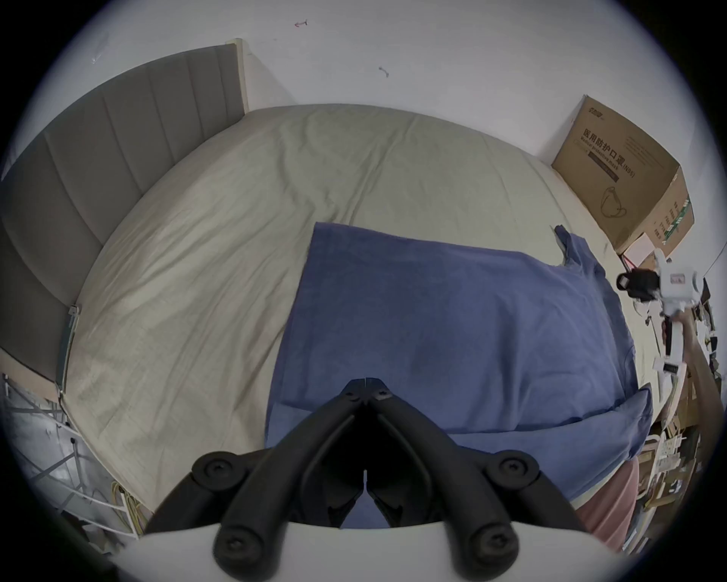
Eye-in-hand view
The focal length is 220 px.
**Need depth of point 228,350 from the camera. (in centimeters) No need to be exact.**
About 17 cm from the camera.

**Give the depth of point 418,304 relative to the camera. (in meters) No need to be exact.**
That's 0.21 m.

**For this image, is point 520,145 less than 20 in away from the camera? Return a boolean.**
False

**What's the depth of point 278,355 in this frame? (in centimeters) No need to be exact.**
Depth: 17 cm.

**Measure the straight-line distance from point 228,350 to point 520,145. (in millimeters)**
Straight line: 1240 mm.

